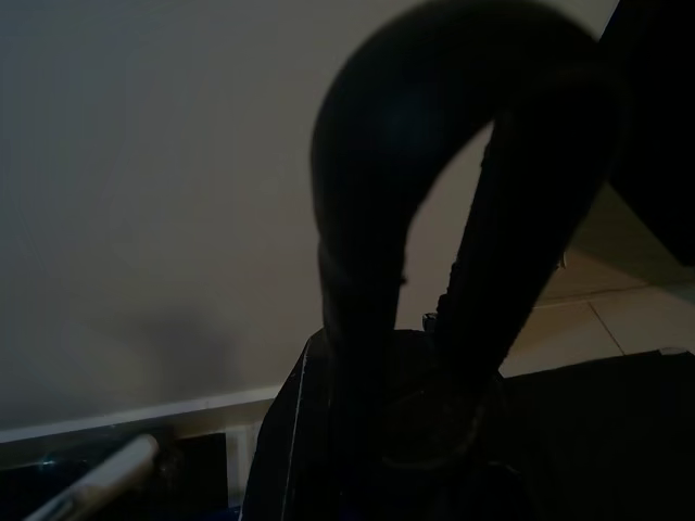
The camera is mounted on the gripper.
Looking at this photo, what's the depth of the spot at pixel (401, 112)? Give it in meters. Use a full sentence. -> Relative to the camera, the spot at pixel (401, 112) sits at a depth of 0.05 m.
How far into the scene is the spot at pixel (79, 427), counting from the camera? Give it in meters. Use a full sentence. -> From the lens, the spot at pixel (79, 427) is about 0.62 m away.
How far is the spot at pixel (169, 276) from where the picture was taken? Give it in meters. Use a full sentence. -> From the viewpoint of this photo, the spot at pixel (169, 276) is 0.44 m away.
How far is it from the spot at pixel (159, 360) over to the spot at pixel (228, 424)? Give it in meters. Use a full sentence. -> The direct distance between the spot at pixel (159, 360) and the spot at pixel (228, 424) works out to 0.22 m.
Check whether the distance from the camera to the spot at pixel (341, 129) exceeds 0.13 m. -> No
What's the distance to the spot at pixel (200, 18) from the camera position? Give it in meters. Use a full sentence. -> The distance from the camera to the spot at pixel (200, 18) is 0.29 m.
